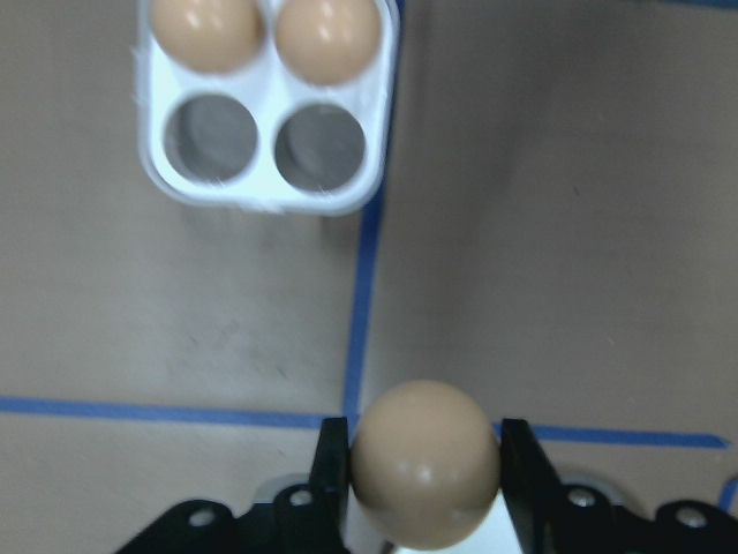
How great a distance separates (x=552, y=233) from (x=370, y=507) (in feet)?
0.627

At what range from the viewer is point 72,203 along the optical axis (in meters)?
0.270

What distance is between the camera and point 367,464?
139 mm

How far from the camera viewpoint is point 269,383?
12.07 inches

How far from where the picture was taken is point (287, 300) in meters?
0.291

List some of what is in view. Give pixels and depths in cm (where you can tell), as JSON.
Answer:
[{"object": "small white egg tray", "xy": [266, 186]}, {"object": "brown egg", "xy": [423, 461], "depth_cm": 13.2}]

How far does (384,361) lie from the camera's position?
12.03 inches

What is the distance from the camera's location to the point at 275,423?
0.314 m

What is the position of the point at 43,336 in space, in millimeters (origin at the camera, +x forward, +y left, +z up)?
(289, 179, -32)

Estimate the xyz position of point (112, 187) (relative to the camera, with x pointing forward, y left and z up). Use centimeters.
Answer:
(26.8, 13.2, 4.5)

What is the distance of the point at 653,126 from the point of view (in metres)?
0.271

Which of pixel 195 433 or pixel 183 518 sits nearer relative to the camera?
pixel 183 518

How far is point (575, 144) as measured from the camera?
27.0cm

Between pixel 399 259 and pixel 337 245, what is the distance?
0.112 feet

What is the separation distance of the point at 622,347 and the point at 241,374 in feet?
0.722

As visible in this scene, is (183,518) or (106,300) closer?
(183,518)

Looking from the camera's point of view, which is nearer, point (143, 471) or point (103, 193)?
point (103, 193)

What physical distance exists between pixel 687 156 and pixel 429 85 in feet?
0.461
